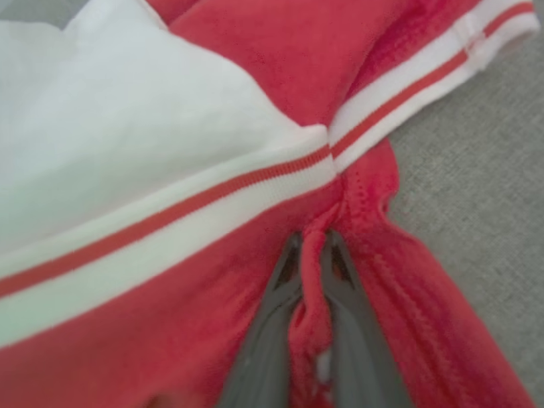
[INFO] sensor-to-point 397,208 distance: 3.6 in.
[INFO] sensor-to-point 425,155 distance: 3.6 in.
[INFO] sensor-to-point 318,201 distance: 3.5 in.
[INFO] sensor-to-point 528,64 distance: 3.6 in.
